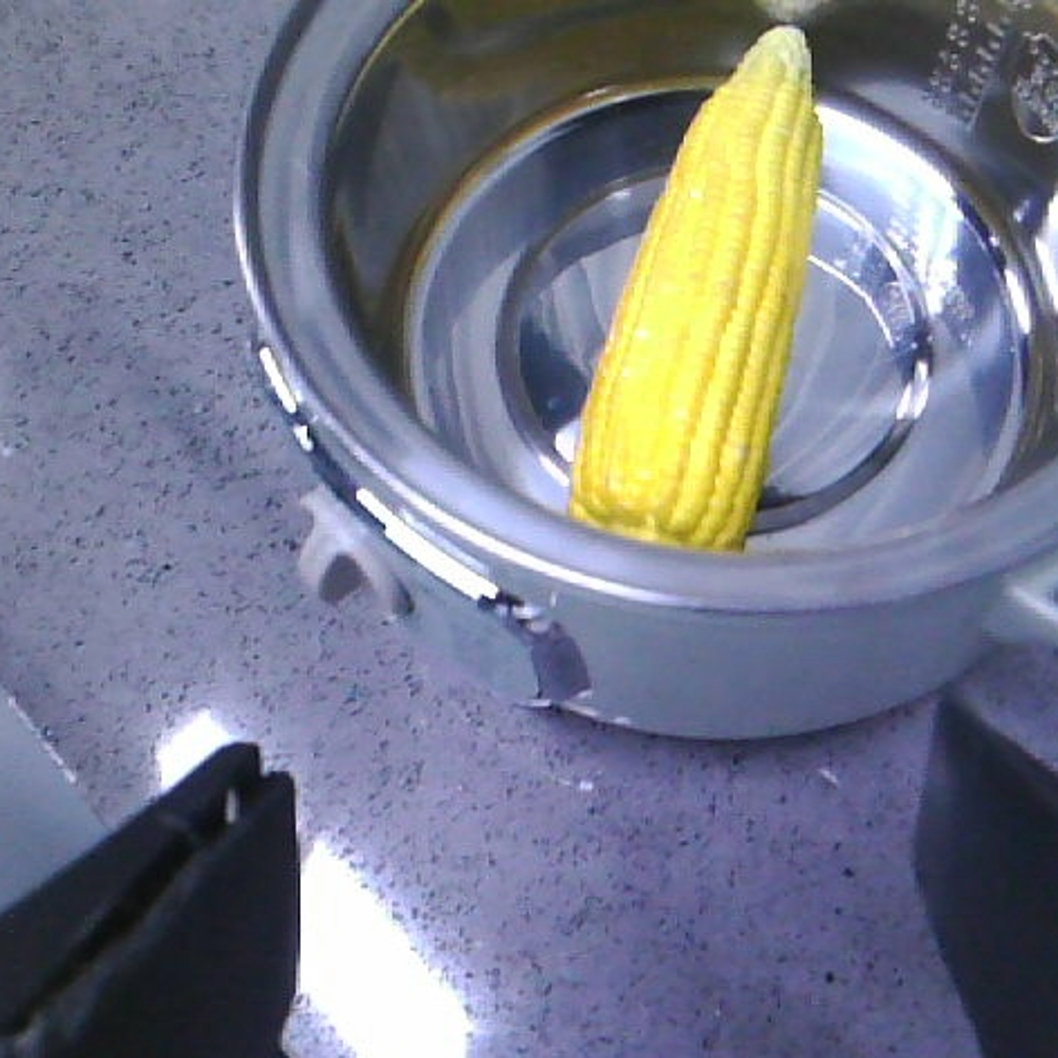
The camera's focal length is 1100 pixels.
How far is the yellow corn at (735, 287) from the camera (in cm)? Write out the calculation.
Physical size ~ 4.7 cm
Opposite edges: (634, 268), (801, 300)
Size in the image = sqrt((801 - 634)**2 + (300 - 268)**2) = 170 px
Distance from the camera = focal length * physical size / size in the image = 1100 * 4.7 / 170 = 30.4 cm
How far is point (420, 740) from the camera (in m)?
0.345
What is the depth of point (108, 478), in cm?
38.1
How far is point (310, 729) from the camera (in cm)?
34.7
